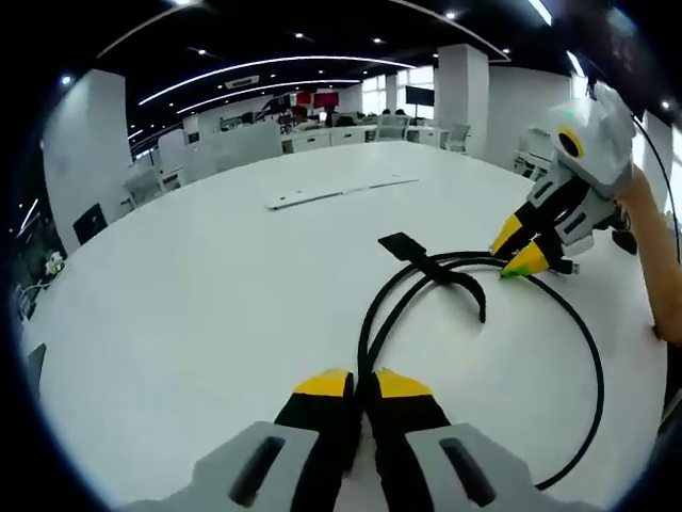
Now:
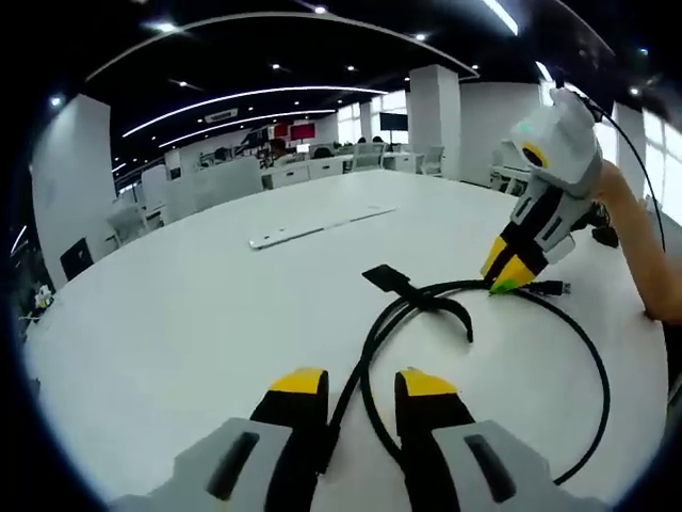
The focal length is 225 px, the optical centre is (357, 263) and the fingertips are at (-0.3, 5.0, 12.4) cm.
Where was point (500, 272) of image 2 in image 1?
[514, 255]
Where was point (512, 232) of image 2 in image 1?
[528, 213]
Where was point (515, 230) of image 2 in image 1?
[531, 213]
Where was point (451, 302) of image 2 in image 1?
[467, 278]
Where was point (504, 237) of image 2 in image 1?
[519, 217]
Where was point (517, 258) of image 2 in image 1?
[534, 245]
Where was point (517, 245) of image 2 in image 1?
[533, 229]
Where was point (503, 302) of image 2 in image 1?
[517, 286]
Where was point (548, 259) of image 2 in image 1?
[565, 252]
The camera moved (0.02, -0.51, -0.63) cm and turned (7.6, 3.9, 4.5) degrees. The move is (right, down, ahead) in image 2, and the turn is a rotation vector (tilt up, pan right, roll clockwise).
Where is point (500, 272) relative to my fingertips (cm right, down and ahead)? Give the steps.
In image 1: (514, 255)
Lens distortion: too large to triangulate
Depth ~ 20.3 cm
Right of the camera ~ 15.1 cm
Down from the camera ~ 0.9 cm
From the fingertips = (right, down, depth) - fingertips = (15.1, 0.9, 20.3) - (-0.3, 5.0, 12.4) = (15.4, -4.1, 7.9) cm
Between the fingers? no
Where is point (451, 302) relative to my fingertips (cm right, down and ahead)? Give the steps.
In image 1: (467, 278)
Lens distortion: small
Without the rotation = (467, 278) rotated by (-7.6, -3.9, -4.5) degrees = (452, 299)
Disparity in y = 299 - 302 = -3 px, too small to triangulate
Depth ~ 17.7 cm
Right of the camera ~ 8.0 cm
Down from the camera ~ 3.3 cm
From the fingertips = (right, down, depth) - fingertips = (8.0, 3.3, 17.7) - (-0.3, 5.0, 12.4) = (8.3, -1.7, 5.3) cm
Between the fingers? no
